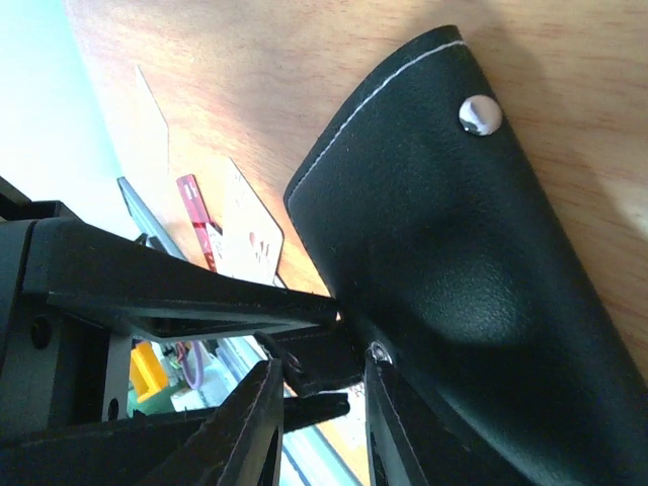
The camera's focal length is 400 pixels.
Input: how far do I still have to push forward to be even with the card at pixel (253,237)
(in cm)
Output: 11.0 cm along the approach axis.
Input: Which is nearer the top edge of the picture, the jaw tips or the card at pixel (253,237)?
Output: The card at pixel (253,237) is closer to the top edge than the jaw tips.
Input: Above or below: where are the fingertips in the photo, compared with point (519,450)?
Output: The fingertips appear above point (519,450) in the photo.
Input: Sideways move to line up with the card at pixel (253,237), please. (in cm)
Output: Looks like 3.6 cm left.
